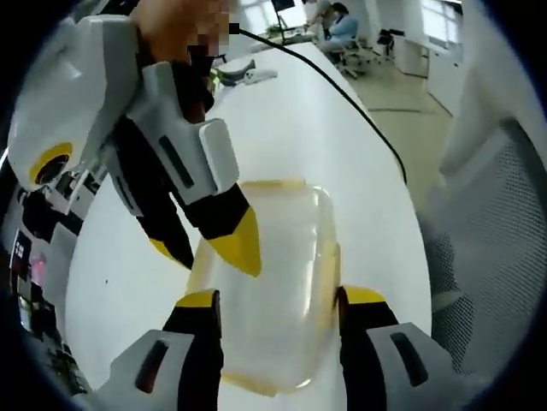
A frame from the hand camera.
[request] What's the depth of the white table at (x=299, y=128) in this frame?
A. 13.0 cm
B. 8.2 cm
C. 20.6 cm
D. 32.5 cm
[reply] D. 32.5 cm
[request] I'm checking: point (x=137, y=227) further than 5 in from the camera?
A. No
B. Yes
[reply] B. Yes
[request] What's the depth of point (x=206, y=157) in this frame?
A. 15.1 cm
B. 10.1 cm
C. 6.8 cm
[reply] C. 6.8 cm
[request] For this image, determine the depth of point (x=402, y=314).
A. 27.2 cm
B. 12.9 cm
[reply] B. 12.9 cm
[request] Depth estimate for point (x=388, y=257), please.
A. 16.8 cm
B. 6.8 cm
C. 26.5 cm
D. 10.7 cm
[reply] A. 16.8 cm
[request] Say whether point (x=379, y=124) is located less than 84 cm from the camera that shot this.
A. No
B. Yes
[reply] A. No
